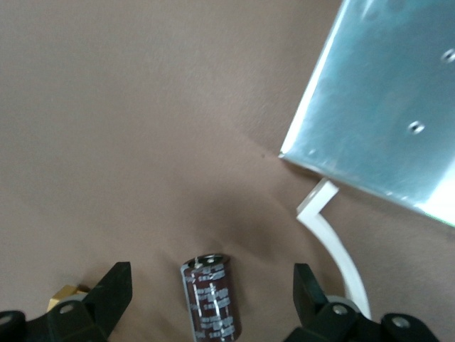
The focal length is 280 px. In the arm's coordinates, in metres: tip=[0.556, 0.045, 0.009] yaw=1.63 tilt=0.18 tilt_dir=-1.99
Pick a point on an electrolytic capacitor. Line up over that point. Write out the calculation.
Electrolytic capacitor: at (210, 297)
Where the gripper would land: (212, 278)
Offset right in the image ≈ -0.001 m
Offset up in the image ≈ -0.009 m
Image right, in the arm's axes = (cos(yaw), sin(yaw)) = (cos(1.63), sin(1.63)) = (-0.059, 0.998)
Image up, in the arm's axes = (-sin(yaw), cos(yaw)) = (-0.998, -0.059)
Move = offset right * image right + offset up * image up = -0.001 * (-0.059, 0.998) + (-0.009) * (-0.998, -0.059) = (0.009, 0.000) m
New position = tip + move = (0.556, 0.045) + (0.009, 0.000) = (0.565, 0.045) m
Distance to move = sqrt(0.009^2 + 0.000^2) = 0.009 m
Lined up before the move (within 0.02 m)? 0.009 < 0.02, so yes
